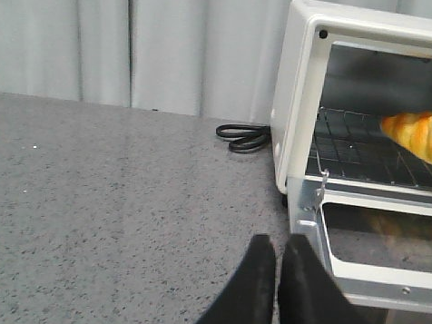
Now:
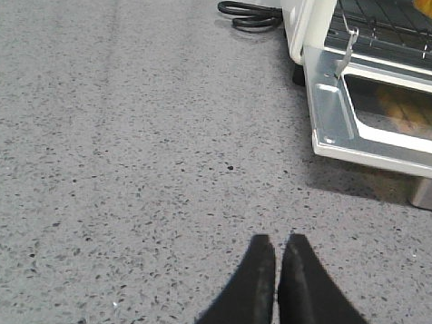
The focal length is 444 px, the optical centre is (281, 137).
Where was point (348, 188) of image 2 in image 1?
hidden
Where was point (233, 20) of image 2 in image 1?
[230, 143]
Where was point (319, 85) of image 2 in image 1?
[299, 221]
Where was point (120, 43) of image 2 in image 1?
[132, 186]
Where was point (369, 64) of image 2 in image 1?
[345, 189]
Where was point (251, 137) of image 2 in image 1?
hidden
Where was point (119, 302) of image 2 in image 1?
out of view
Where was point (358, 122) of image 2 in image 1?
[332, 258]
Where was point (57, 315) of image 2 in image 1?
out of view
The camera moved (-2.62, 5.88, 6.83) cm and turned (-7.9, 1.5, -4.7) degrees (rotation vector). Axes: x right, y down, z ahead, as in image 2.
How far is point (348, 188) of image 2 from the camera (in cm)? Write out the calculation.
Match in image 1: hidden, so can't triangulate
Depth ≈ 28.7 cm
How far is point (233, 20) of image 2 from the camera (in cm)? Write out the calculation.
Match in image 1: (230, 143)
Lens distortion: small
Without the rotation = (230, 143) rotated by (7.9, -1.5, 4.7) degrees = (220, 77)
Parallax in y = 77 − 20 = 57 px
Pixels from centre = 77 − 137 = -60 px
Depth = (focal length × move down − pixels from centre × move ahead) / parallax = (444 × 5.88 − (-60) × 6.83) / 57 = (2610.72 − (-409.8)) / 57 = 3020.52 / 57 = 53.0 cm
